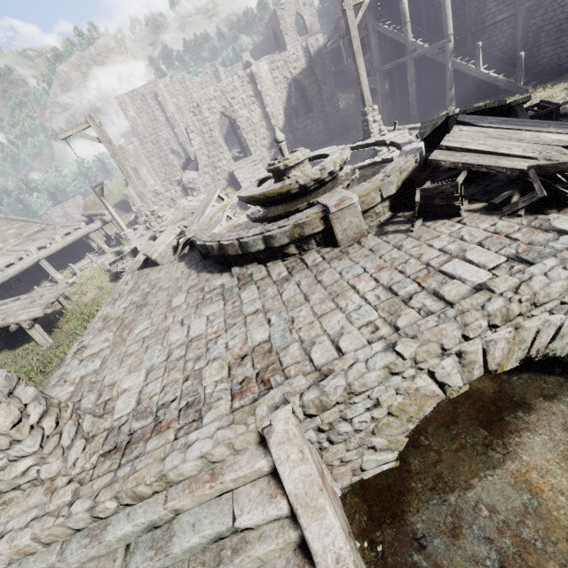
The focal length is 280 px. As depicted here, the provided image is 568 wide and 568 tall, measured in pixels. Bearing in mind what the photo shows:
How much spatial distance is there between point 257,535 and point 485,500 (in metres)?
2.31

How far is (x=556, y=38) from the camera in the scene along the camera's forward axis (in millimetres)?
14484

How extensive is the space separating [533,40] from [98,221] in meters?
29.5

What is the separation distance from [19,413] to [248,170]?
23852 millimetres

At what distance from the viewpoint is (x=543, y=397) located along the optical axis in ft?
11.2

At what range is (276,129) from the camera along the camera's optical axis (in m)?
6.98

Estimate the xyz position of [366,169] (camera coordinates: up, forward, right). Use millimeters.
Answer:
(2825, 6980, 2040)

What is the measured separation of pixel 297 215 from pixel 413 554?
4743 mm

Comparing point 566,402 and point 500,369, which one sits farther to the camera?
point 566,402

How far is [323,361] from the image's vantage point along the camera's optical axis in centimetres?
311

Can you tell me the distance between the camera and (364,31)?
62.4 ft

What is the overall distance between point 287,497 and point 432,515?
163 centimetres

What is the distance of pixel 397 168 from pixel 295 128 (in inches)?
923

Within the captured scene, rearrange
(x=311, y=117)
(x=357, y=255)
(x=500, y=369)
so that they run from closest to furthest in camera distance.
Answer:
1. (x=500, y=369)
2. (x=357, y=255)
3. (x=311, y=117)

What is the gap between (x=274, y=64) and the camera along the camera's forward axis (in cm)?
2323

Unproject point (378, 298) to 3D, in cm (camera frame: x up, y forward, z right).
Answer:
(-19, 367, 122)

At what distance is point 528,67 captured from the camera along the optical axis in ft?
51.7

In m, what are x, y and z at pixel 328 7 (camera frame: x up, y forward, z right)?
(62.15, 63.84, 10.08)

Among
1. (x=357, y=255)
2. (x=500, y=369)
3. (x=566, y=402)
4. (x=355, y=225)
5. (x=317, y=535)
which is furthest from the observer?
(x=355, y=225)

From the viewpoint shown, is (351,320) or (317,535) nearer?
(317,535)

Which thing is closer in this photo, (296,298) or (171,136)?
(296,298)

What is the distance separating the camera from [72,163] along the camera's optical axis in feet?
226

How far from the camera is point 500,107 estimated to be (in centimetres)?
584
